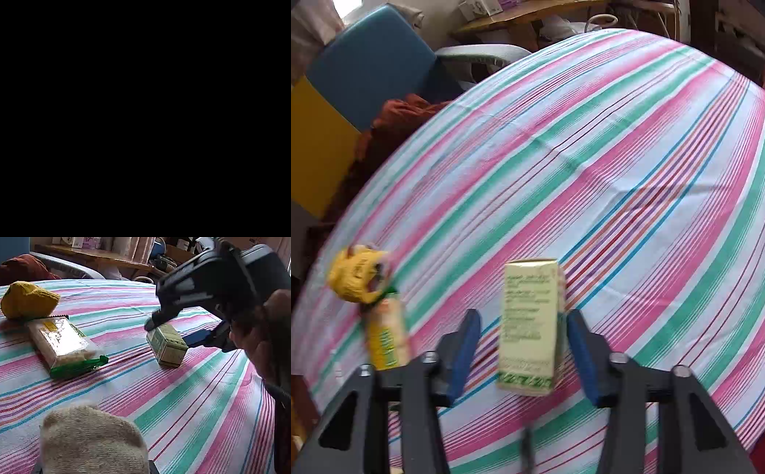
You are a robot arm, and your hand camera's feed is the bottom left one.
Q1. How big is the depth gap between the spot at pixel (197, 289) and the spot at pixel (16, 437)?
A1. 0.083 m

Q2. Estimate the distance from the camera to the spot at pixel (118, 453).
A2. 0.087 m

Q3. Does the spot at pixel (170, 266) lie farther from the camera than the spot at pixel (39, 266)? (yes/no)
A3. yes

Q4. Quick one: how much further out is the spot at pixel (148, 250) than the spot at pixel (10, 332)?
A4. 1.371 m

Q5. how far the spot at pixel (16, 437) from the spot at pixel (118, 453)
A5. 0.073 m

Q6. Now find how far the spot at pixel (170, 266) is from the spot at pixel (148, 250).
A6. 0.237 m

